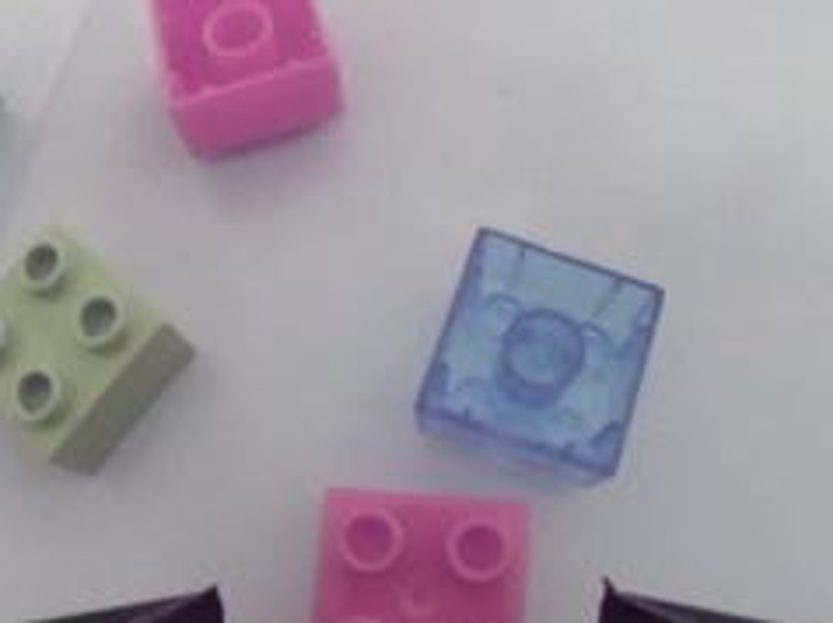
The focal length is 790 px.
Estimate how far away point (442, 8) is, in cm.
15.8
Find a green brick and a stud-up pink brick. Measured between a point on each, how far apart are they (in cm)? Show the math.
Green brick: at (71, 355), depth ≈ 12.3 cm
Stud-up pink brick: at (421, 554), depth ≈ 11.5 cm
Offset across the image ≈ 6.5 cm
Depth offset = 12.3 - 11.5 = 0.8 cm
Straight-line distance = sqrt(offset across the image^2 + depth offset^2) = sqrt(6.5^2 + 0.8^2) = 6.5 cm
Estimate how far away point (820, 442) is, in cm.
13.7
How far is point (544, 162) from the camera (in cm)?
15.0
